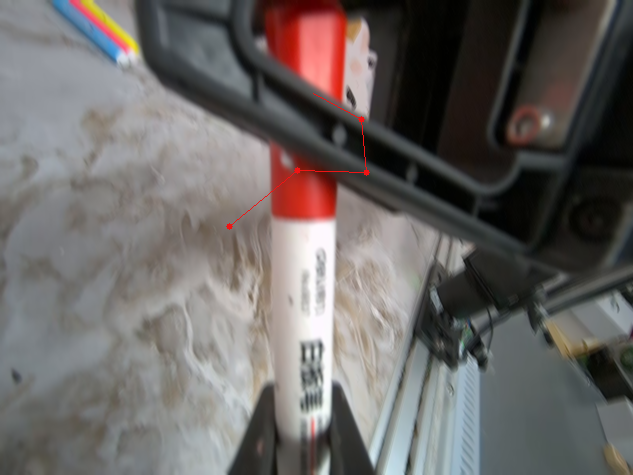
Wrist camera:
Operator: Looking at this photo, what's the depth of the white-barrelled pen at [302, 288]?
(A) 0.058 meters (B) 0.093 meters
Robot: A
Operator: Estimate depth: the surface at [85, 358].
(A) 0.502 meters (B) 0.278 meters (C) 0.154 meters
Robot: C
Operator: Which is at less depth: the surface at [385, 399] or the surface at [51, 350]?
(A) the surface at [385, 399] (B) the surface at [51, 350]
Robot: B
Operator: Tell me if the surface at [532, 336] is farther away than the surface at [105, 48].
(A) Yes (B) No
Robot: A
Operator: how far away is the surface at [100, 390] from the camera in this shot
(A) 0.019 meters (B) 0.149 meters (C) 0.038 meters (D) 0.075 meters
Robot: B
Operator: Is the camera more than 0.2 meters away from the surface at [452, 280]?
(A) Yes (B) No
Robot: A
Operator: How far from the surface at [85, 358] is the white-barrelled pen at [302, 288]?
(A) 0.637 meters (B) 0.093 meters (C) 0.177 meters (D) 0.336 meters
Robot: C
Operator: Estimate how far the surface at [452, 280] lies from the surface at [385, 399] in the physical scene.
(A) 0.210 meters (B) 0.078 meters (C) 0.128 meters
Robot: A
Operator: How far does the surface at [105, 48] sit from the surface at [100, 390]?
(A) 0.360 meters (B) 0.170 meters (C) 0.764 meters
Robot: A
